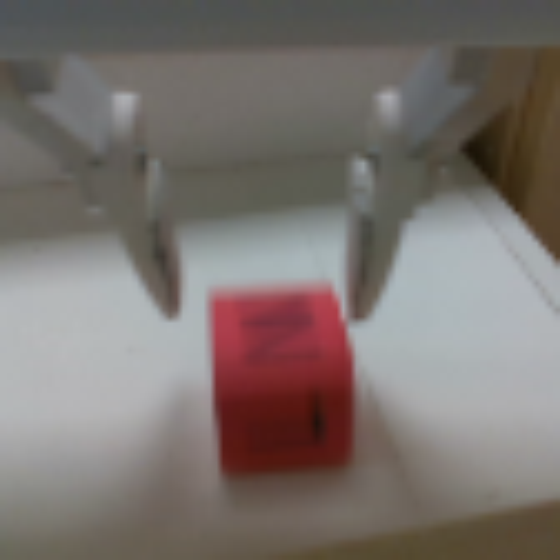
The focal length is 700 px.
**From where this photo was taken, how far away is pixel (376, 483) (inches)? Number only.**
7.3

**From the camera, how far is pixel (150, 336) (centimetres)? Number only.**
22.6

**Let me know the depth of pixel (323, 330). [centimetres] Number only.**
17.7

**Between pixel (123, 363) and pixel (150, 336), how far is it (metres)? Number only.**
0.013

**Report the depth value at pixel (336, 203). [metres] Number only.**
0.285

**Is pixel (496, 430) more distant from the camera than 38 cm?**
nope

